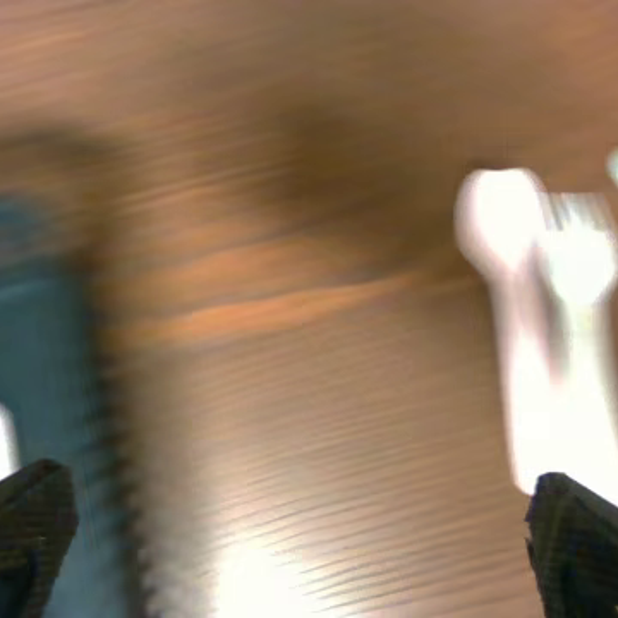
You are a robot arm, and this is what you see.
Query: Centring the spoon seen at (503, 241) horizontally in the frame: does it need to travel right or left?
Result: Left.
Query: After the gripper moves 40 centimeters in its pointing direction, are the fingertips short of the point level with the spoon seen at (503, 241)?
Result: No.
